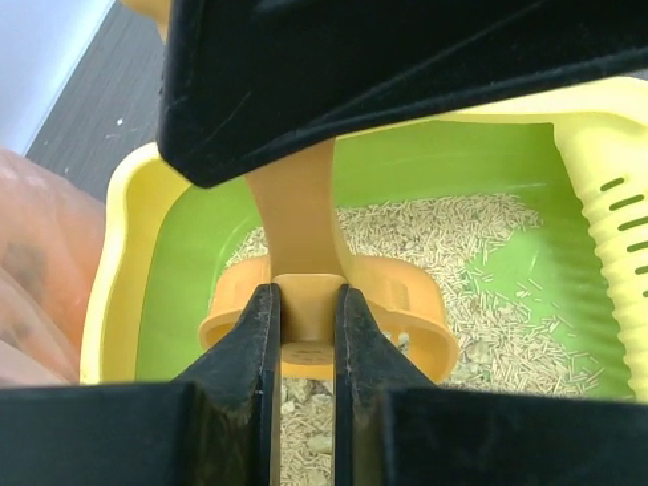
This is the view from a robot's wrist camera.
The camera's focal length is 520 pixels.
distance camera the point at (453, 341)
I need it in cm. A rough figure will do.
=> 18
distance camera the point at (219, 304)
I need it in cm. A rough figure will do.
=> 18
distance camera the point at (389, 156)
I need it in cm. A rough figure will do.
=> 37
distance camera the point at (457, 1)
I need it in cm. A rough figure will do.
=> 6
distance camera the point at (77, 227)
I need it in cm. A rough figure will do.
=> 31
distance camera the point at (509, 206)
I need it in cm. A rough figure will do.
=> 37
